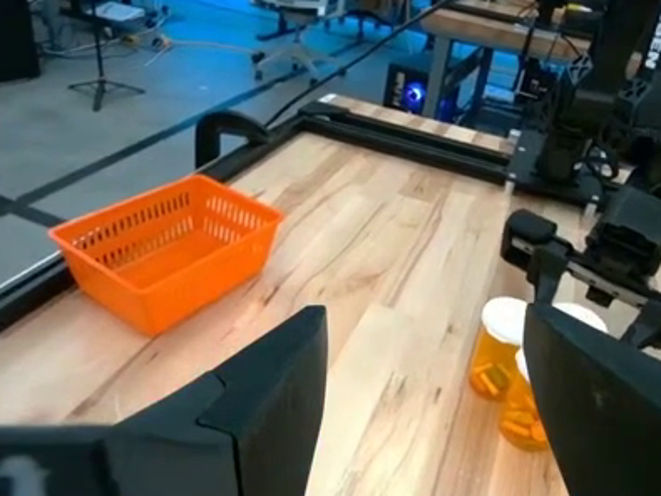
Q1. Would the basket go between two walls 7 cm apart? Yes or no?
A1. No.

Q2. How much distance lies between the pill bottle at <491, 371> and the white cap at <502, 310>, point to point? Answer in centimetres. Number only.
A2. 4.5

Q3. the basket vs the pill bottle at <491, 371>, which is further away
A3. basket

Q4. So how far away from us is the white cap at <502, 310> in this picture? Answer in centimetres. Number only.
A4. 38.7

